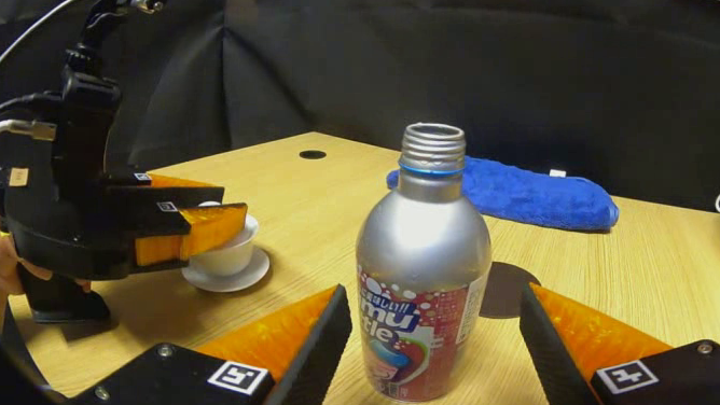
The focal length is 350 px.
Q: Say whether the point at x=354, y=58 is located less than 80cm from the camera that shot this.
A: Yes.
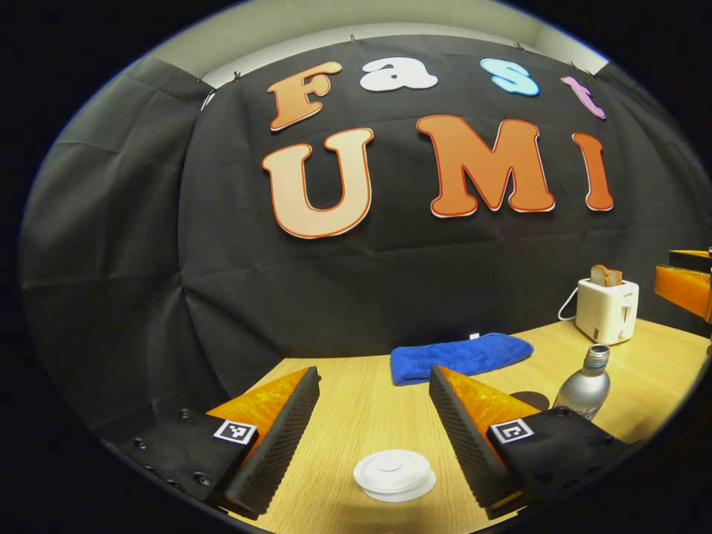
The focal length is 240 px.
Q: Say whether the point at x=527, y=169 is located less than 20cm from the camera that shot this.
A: No.
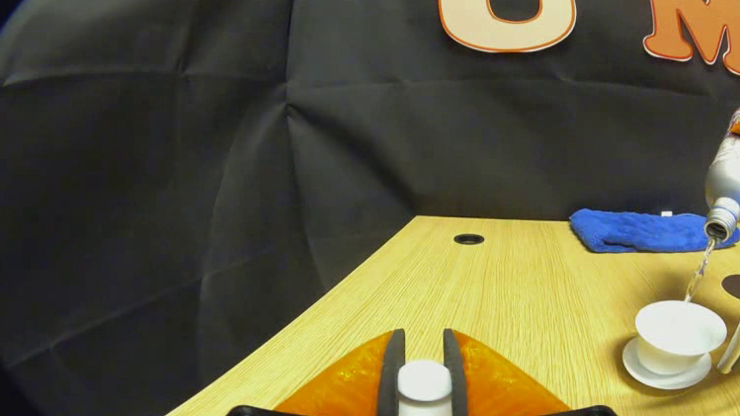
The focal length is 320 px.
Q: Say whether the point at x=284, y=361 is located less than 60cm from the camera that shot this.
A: Yes.
